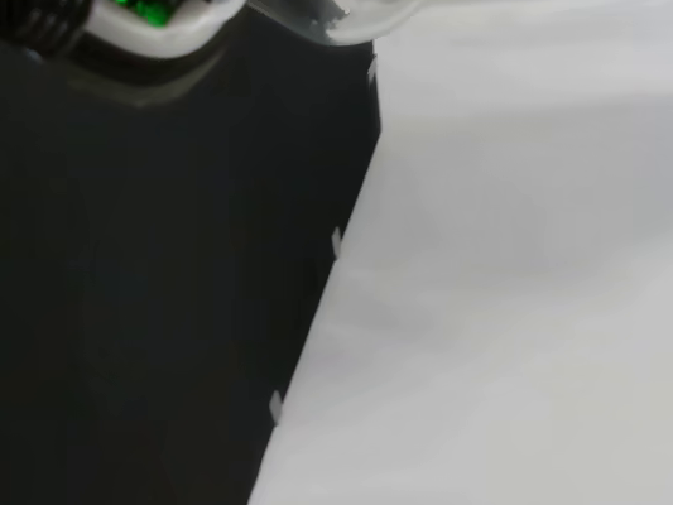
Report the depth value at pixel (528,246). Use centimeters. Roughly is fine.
95 cm.
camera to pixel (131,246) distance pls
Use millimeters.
523 mm.
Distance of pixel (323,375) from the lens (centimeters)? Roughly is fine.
88 cm.
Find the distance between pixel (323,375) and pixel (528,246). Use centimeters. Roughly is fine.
30 cm.
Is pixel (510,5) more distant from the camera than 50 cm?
Yes.
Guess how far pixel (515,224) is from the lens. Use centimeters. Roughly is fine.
97 cm.
